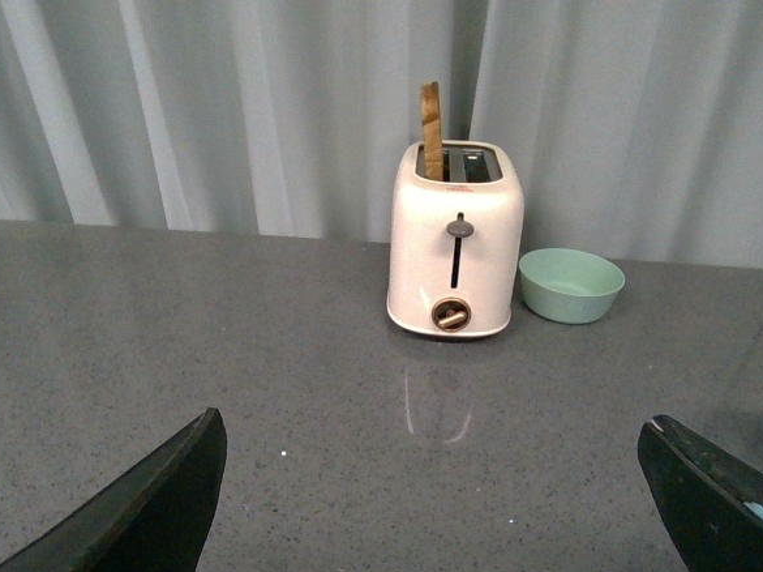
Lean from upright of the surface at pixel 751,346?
Approx. 90°.
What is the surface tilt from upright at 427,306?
Approx. 3°.
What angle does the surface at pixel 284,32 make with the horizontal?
Approx. 87°.
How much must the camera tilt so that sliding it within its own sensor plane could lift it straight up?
Approx. 27°.
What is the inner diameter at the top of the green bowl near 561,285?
Approx. 122mm.
